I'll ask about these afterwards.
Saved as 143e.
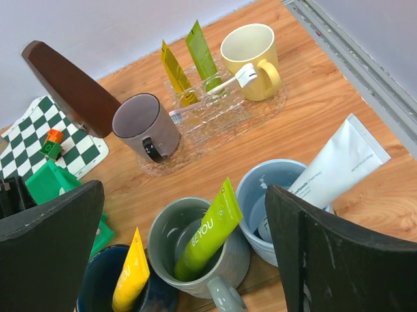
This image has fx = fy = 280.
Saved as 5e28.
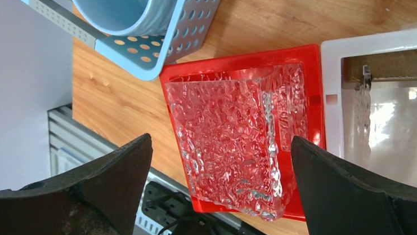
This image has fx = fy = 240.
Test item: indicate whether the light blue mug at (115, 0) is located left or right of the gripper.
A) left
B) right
A)

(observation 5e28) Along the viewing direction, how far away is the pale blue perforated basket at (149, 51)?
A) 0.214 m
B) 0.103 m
A)

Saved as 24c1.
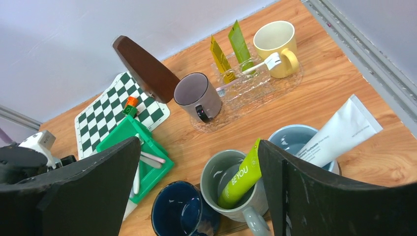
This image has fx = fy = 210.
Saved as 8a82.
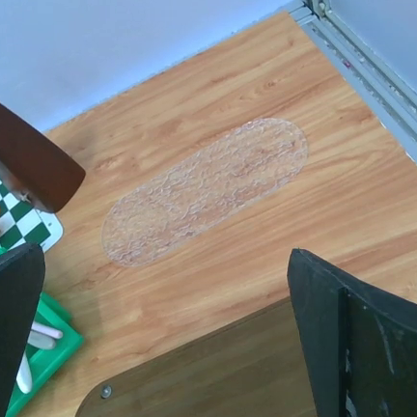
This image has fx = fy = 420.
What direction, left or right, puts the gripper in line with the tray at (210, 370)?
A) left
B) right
B)

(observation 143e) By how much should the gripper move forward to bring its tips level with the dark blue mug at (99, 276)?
0.015 m.

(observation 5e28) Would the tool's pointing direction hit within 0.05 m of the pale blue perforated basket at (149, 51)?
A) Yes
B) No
B)

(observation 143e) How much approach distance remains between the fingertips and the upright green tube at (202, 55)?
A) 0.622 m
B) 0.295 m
B)

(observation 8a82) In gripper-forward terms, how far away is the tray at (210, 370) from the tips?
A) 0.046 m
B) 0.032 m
A)

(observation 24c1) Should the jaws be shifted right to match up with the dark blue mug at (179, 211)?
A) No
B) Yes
A)

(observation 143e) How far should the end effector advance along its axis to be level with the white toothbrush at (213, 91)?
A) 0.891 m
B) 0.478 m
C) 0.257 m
C)

